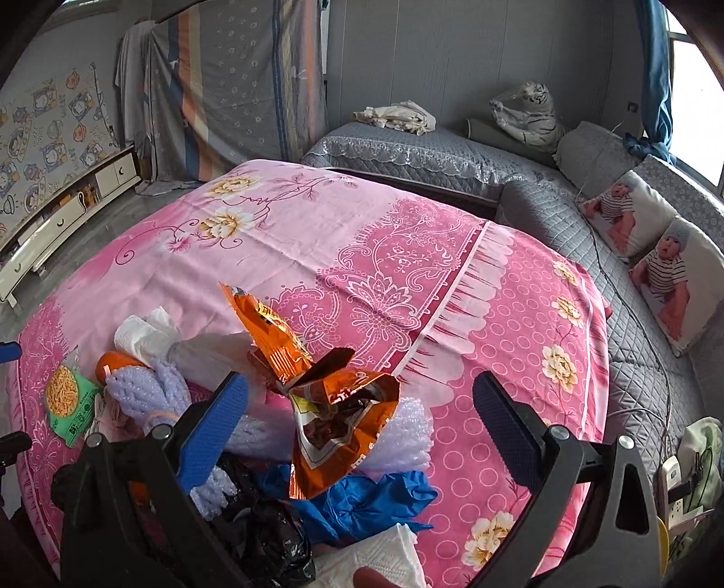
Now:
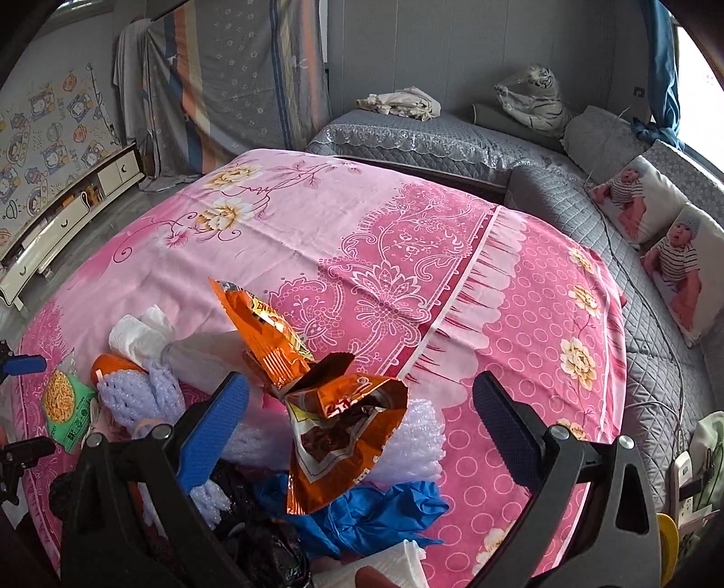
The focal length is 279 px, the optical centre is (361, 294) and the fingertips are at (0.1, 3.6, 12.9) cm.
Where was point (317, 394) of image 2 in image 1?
[323, 383]
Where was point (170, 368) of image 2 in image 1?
[176, 366]
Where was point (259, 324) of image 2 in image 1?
[266, 326]
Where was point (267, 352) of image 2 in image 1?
[274, 350]
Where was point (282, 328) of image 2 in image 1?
[285, 330]
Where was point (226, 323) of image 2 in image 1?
[229, 326]
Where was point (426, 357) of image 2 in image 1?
[416, 360]
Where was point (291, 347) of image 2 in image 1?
[295, 347]
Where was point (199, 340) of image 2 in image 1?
[204, 340]
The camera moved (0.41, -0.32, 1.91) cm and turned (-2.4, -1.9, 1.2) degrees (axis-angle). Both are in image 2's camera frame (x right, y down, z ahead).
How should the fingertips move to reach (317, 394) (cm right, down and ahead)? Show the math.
Match in image 1: (323, 383)
Lens distortion: small
Without the rotation = (323, 383) rotated by (2.4, 1.9, -1.2) degrees = (335, 371)
Parallax in y = 371 - 394 = -23 px
Pixels from centre = 371 - 294 = 77 px
Depth = (focal length · move down - pixels from centre · move ahead) / parallax = (279 · (-0.32) - 77 · 1.91) / (-23) = (-89.28 - 147.07) / (-23) = -236.35 / (-23) = 10.3 cm
Right of the camera ≈ -1.7 cm
Down from the camera ≈ 3.9 cm
Offset = (right, down, depth) - fingertips = (-1.7, 3.9, 10.3) - (0.1, 3.6, 12.9) = (-1.8, 0.3, -2.6) cm
Would the fingertips close on that exact spot? maybe
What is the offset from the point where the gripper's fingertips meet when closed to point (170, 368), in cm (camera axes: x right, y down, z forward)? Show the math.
Match in image 1: (176, 366)
Lens distortion: too large to triangulate
Estimated depth ≈ 17.1 cm
Right of the camera ≈ -14.6 cm
Down from the camera ≈ 5.7 cm
Offset = (right, down, depth) - fingertips = (-14.6, 5.7, 17.1) - (0.1, 3.6, 12.9) = (-14.7, 2.1, 4.2) cm
Would the fingertips close on that exact spot? no
